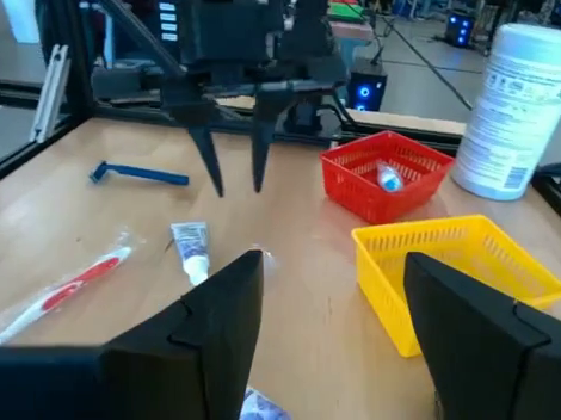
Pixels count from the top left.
Give the distance from the end effector fingertips to the tube at (190, 233). Answer: ~31.5 cm
